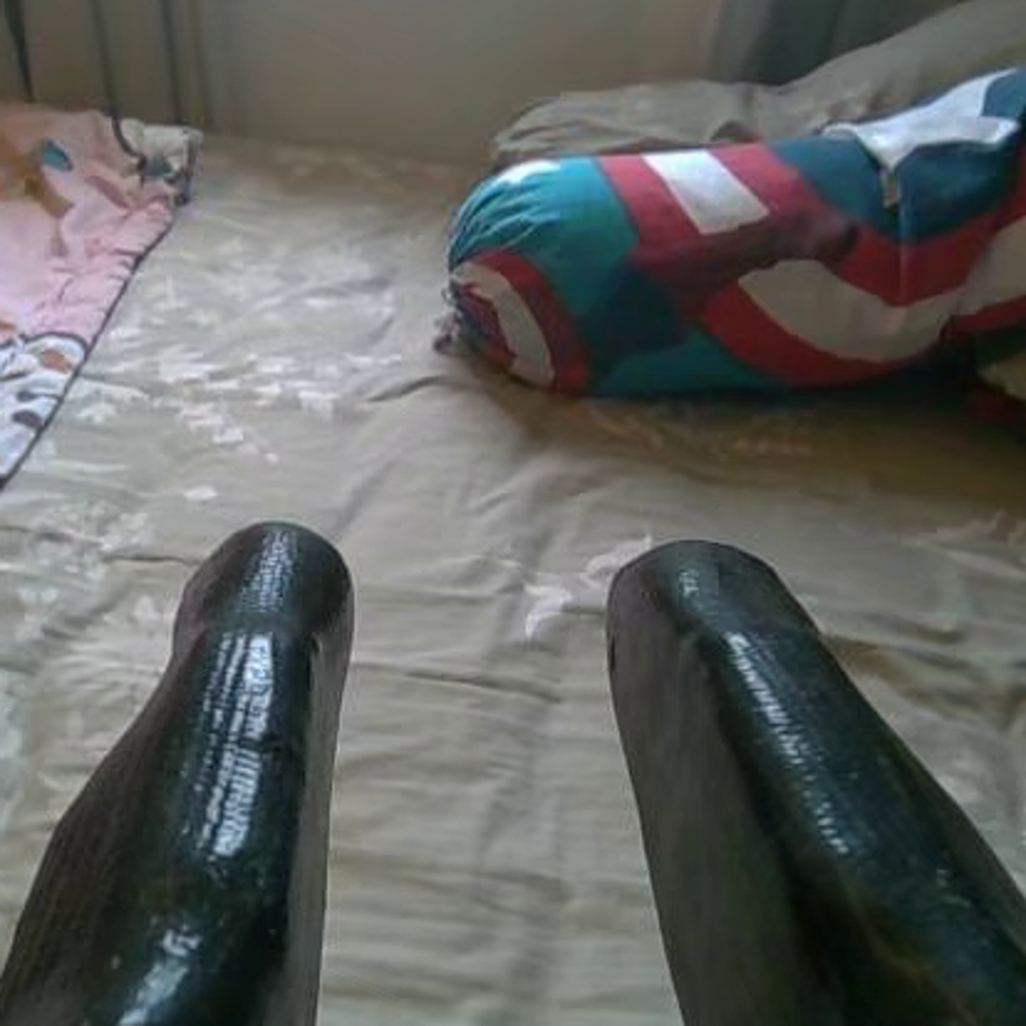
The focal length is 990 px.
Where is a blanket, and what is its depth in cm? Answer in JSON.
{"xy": [828, 258], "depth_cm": 78.0}
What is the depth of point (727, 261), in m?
0.782
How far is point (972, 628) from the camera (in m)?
0.670
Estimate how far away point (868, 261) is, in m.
0.778
